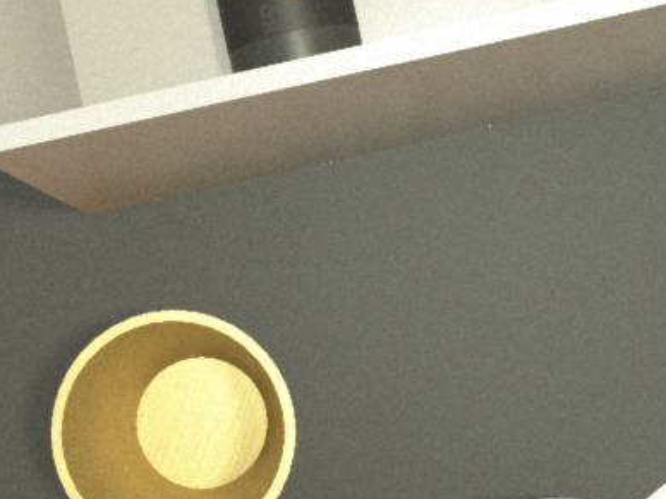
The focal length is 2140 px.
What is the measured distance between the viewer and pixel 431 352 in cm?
77.2

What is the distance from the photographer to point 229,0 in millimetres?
739

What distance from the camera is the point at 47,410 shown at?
2.540ft

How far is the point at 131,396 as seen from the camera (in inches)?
29.60

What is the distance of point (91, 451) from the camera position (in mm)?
697

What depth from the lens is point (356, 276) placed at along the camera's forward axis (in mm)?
774
